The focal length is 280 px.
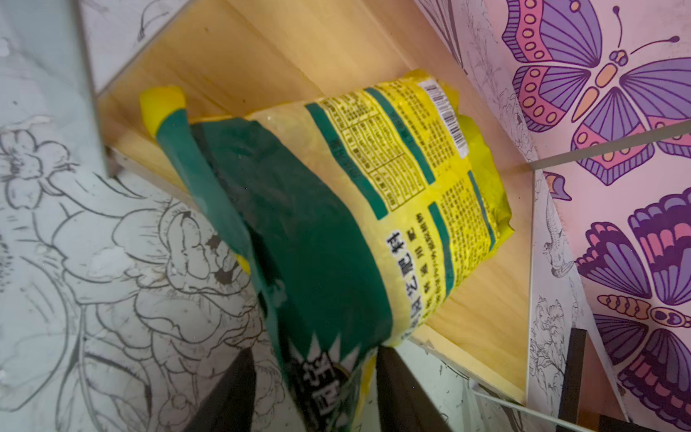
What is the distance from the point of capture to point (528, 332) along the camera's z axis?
23.5 centimetres

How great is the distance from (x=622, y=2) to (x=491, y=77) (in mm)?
156

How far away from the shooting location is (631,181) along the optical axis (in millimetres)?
413

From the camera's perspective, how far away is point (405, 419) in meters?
0.074

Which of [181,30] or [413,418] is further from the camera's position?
[181,30]

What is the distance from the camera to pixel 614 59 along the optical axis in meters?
0.372

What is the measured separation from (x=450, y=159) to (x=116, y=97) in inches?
5.14

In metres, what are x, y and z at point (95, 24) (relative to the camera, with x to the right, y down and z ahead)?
(-0.104, -0.074, 0.104)

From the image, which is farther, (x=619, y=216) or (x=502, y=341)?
(x=619, y=216)

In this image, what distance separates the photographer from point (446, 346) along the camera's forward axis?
0.168 m

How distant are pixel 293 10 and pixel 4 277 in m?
0.148

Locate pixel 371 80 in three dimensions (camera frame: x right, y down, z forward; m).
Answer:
(0.014, -0.072, 0.158)

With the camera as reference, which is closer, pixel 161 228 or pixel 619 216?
pixel 161 228

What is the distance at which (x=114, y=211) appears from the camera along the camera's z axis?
0.102 metres

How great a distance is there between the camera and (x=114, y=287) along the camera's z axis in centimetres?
10.0

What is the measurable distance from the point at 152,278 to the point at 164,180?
45 millimetres

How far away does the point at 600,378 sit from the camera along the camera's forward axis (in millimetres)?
404

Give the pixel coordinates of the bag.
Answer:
(341, 202)
